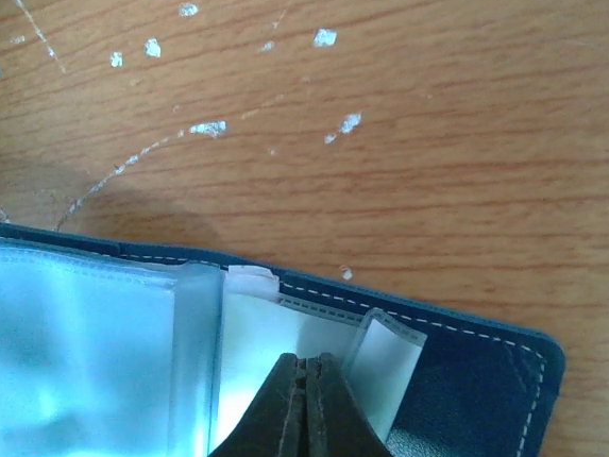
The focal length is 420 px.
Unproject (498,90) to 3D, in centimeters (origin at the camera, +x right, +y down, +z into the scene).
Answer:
(3.5, -2.4, 7.3)

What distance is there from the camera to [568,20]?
0.221ft

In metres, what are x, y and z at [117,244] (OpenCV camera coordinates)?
(-0.048, 0.004, 0.107)

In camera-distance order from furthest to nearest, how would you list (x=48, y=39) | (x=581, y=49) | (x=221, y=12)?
(x=48, y=39), (x=221, y=12), (x=581, y=49)

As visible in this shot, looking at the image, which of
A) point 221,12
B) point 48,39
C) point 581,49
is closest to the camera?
point 581,49

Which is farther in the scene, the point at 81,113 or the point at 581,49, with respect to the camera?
the point at 81,113

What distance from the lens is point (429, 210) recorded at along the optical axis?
8.3cm

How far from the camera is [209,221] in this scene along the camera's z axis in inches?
4.13

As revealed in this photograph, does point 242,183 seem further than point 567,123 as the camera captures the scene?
Yes

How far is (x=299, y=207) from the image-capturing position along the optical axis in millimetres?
94

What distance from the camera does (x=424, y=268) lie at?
86 millimetres

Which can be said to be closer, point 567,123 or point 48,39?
point 567,123

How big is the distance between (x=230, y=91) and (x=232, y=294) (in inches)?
1.89

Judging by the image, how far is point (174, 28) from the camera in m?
0.098

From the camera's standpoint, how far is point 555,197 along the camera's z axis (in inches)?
2.89

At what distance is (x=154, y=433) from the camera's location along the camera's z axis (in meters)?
0.103

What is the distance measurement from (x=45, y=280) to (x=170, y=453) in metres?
0.052

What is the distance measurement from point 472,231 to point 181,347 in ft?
0.229

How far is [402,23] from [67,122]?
96mm

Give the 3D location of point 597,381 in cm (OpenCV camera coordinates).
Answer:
(5.5, 2.8, 7.7)

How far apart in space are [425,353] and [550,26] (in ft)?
0.212

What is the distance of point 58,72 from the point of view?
115 mm

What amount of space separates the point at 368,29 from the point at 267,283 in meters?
0.059
